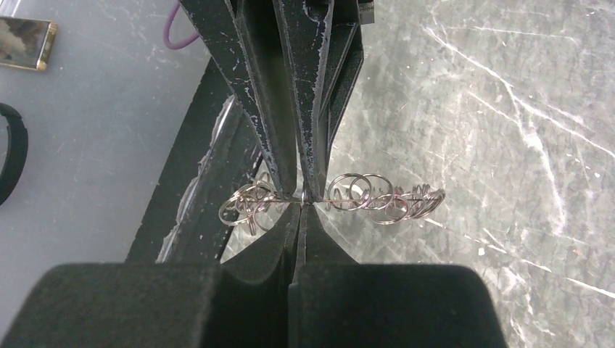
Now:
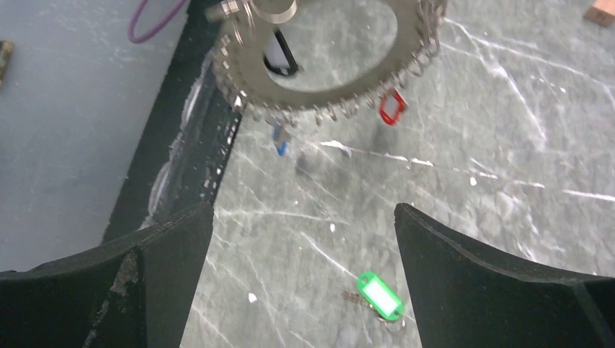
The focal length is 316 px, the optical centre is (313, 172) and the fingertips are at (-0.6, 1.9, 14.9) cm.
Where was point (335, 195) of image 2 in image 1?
[347, 238]
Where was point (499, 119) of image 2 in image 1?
[522, 194]
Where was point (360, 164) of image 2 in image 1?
[375, 214]
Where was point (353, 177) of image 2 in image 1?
[367, 225]
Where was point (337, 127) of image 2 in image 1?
[358, 172]
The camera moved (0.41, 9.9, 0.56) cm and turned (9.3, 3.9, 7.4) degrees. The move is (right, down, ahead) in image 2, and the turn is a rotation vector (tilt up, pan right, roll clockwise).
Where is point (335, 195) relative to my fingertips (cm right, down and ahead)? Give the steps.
In image 1: (347, 238)
Lens distortion: small
With the camera's turn undone = (347, 238) rotated by (-9.3, -3.9, -7.4) degrees = (338, 289)
Shift in y = 289 - 195 = 94 px
Pixels from centre = 289 - 172 = 117 px
Depth = (focal length * move down - pixels from centre * move ahead) / shift = (316 * 9.9 - 117 * 0.56) / 94 = (3128.4 - 65.52) / 94 = 3062.88 / 94 = 32.6 cm
Right of the camera = (x - centre x) * depth / focal length = (335 - 313) * 32.6 / 316 = 2.3 cm
Down from the camera = (y - centre y) * depth / focal length = (195 - 172) * 32.6 / 316 = 2.4 cm
Offset = (right, down, depth) - fingertips = (2.3, 2.4, 32.6) - (-0.6, 1.9, 14.9) = (2.9, 0.5, 17.7) cm
Between the fingers? no
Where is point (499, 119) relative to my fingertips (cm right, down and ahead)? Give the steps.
In image 1: (522, 194)
Lens distortion: small
With the camera's turn undone = (522, 194) rotated by (-9.3, -3.9, -7.4) degrees = (500, 219)
Shift in y = 219 - 119 = 100 px
Pixels from centre = 219 - 172 = 47 px
Depth = (focal length * move down - pixels from centre * move ahead) / shift = (316 * 9.9 - 47 * 0.56) / 100 = (3128.4 - 26.32) / 100 = 3102.08 / 100 = 31.0 cm
Right of the camera ≈ 18.5 cm
Down from the camera ≈ -5.2 cm
Offset = (right, down, depth) - fingertips = (18.5, -5.2, 31.0) - (-0.6, 1.9, 14.9) = (19.1, -7.1, 16.1) cm
Between the fingers? no
